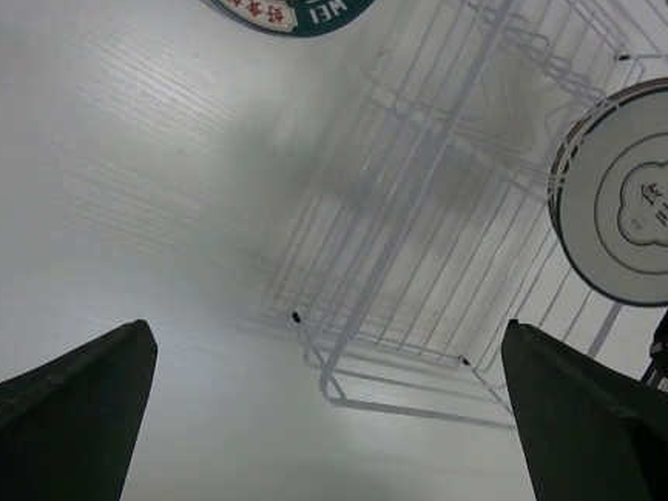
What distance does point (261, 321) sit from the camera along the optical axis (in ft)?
1.668

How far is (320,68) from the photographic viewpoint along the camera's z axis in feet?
1.495

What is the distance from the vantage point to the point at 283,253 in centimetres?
49.7

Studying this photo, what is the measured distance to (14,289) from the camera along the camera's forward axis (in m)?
0.399

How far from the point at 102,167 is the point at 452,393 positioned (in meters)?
0.452

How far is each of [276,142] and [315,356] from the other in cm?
20.3

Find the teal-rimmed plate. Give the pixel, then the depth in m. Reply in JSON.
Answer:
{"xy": [303, 16], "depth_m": 0.424}

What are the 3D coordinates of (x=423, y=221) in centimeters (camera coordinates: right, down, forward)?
(8.4, -2.7, 56.4)

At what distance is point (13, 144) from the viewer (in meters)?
0.369

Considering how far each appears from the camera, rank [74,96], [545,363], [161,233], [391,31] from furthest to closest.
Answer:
1. [391,31]
2. [161,233]
3. [74,96]
4. [545,363]

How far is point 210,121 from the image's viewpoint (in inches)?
16.79

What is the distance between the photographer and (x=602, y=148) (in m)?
0.521

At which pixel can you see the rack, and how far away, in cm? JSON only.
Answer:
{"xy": [455, 195], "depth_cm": 57.2}

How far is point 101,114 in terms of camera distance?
38.8cm

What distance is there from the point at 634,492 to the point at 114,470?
0.097 metres

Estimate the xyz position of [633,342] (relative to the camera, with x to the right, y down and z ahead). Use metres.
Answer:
(0.431, 0.133, 0.852)

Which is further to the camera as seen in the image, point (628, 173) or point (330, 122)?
point (628, 173)

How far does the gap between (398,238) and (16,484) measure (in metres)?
0.480

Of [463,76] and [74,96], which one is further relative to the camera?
[463,76]
